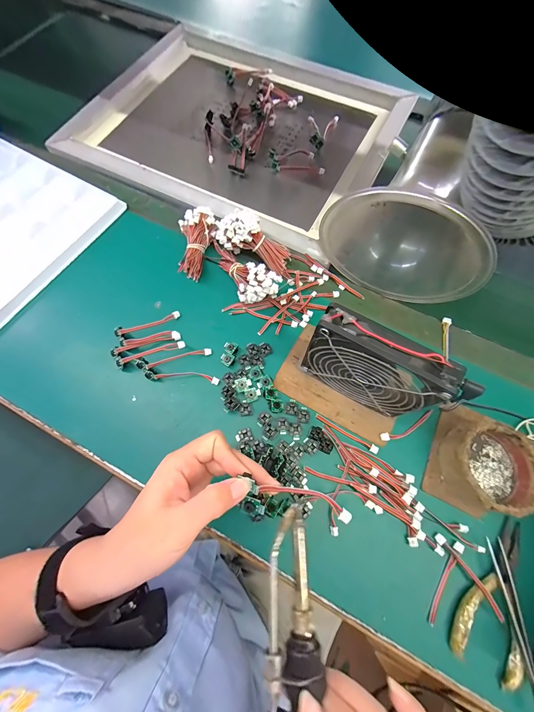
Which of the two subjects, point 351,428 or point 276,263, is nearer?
point 351,428

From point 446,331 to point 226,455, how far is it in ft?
1.05

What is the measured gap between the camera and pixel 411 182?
0.30 m

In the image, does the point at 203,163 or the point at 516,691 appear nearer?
the point at 516,691

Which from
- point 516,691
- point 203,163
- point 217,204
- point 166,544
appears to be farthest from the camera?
point 203,163

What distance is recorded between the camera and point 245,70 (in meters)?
0.54

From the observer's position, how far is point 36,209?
422mm

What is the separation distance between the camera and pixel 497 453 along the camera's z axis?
0.992 ft

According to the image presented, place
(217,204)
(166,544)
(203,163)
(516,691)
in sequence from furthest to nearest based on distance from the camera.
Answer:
(203,163)
(217,204)
(516,691)
(166,544)

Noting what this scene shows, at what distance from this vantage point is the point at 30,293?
1.205 ft

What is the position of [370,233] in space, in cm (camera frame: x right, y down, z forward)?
(13.0, -15.3, 34.1)

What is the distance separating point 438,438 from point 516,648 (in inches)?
7.06

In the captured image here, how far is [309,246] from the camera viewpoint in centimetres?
39.6

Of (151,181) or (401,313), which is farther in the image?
(151,181)

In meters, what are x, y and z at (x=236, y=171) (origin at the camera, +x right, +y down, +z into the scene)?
(-0.052, -0.310, 0.459)

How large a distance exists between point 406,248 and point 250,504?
327 mm

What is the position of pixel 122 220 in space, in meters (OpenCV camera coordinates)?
(-0.223, -0.210, 0.422)

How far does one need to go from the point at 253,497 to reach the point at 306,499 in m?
0.11

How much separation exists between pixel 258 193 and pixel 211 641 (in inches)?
22.54

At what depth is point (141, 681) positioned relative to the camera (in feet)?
0.59

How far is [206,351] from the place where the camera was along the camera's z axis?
33.9 cm

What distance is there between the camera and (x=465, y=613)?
0.811 feet

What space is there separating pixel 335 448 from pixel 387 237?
9.97 inches
